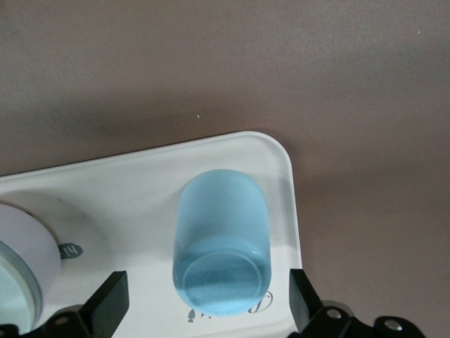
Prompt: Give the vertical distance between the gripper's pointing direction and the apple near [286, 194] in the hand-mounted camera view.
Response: Not in view.

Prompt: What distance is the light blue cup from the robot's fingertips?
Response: ~3.0 centimetres.

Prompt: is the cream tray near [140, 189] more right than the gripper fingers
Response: Nope.

